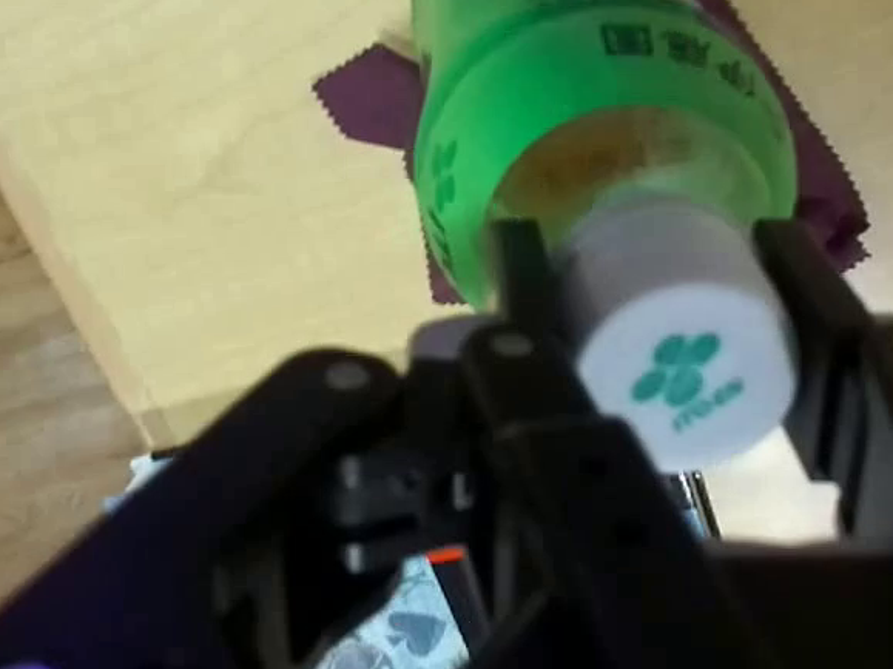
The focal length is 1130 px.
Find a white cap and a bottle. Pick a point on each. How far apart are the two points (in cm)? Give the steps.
White cap: at (680, 324), depth ≈ 14.2 cm
Bottle: at (605, 124), depth ≈ 17.4 cm
Offset across the image ≈ 2.8 cm
Depth offset = 17.4 − 14.2 = 3.2 cm
Total distance = √(offset across the image² + depth offset²) = √(2.8² + 3.2²) = 4.3 cm
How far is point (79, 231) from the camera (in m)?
0.473
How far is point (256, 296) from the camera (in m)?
0.470
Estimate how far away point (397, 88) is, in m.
0.421
